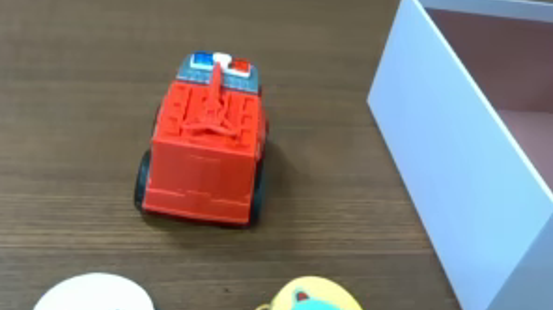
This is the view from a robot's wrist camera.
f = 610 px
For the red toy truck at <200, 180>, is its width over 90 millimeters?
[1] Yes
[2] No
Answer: 2
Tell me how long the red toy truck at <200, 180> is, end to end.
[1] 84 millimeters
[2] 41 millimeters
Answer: 1
